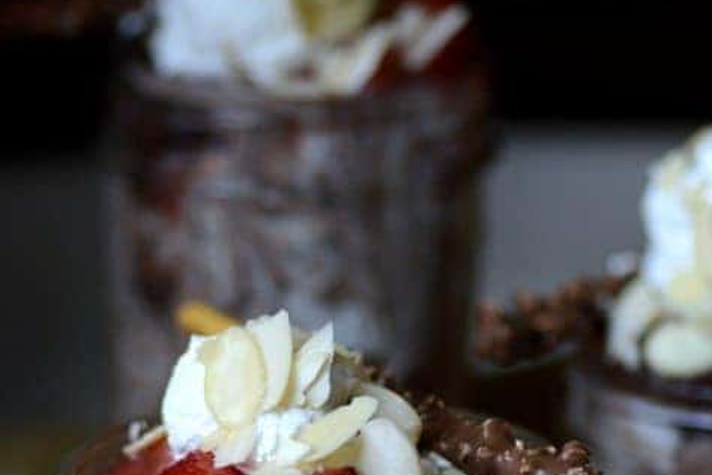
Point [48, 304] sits 33.0 in from the camera.
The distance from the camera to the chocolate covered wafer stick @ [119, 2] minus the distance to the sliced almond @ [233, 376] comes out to 7.6 in.
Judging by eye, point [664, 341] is 20.1 in from the camera.
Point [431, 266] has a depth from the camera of 23.9 in.
